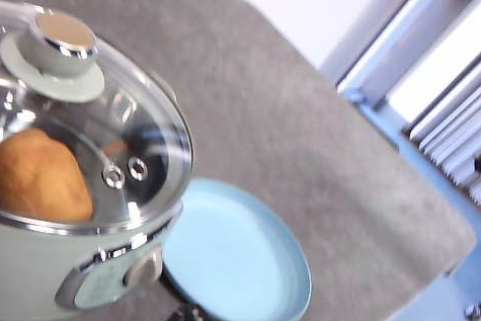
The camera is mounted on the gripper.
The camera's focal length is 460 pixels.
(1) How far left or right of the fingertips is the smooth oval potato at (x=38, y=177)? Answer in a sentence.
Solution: The arm's lateral step to align the jaws with the smooth oval potato at (x=38, y=177) is 10.8cm left.
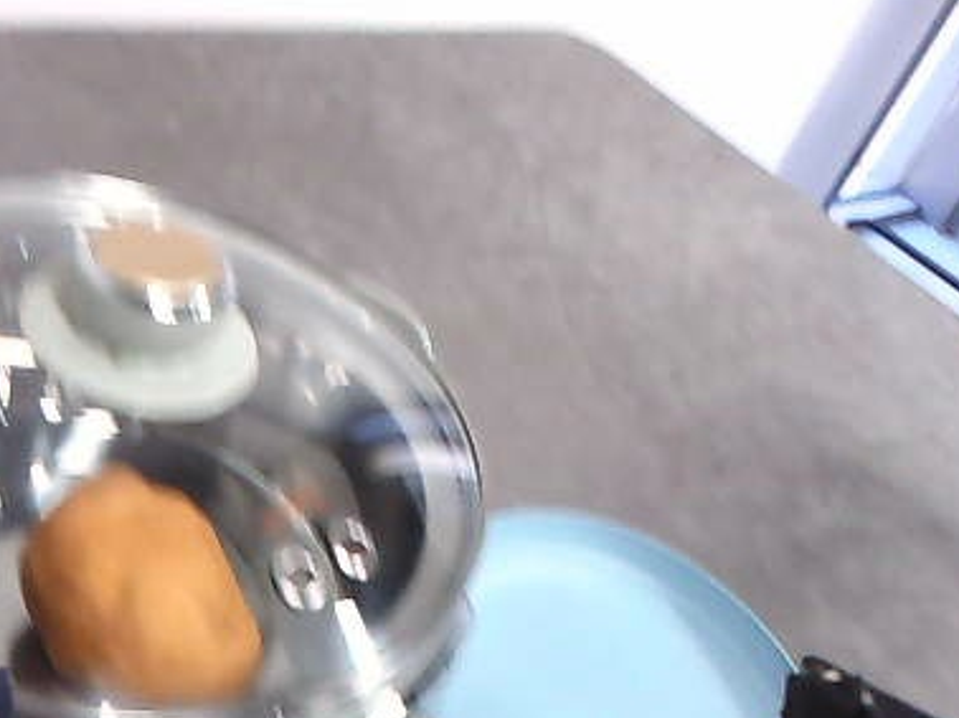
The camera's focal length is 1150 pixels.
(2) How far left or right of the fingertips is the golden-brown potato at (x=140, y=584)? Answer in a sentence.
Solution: The arm's lateral step to align the jaws with the golden-brown potato at (x=140, y=584) is 8.2cm left.
